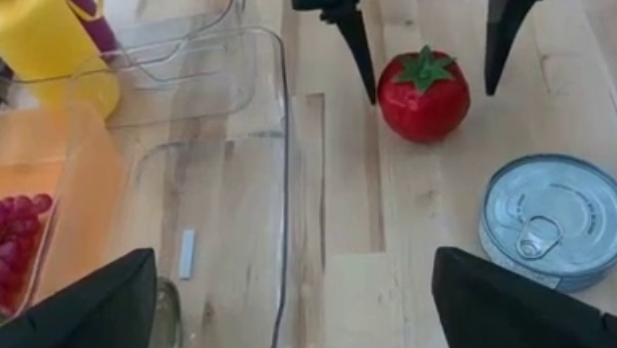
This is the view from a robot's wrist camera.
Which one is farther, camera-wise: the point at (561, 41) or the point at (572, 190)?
The point at (561, 41) is the farther one.
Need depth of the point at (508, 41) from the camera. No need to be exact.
The camera is 37 centimetres from the point at (508, 41).
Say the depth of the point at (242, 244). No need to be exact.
The depth is 40 centimetres.
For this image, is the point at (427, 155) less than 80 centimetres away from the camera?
Yes.
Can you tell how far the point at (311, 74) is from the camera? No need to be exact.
Its depth is about 48 centimetres.
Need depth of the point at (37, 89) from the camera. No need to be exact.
The point at (37, 89) sits about 42 centimetres away.
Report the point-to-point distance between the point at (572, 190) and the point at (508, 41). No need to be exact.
About 11 centimetres.
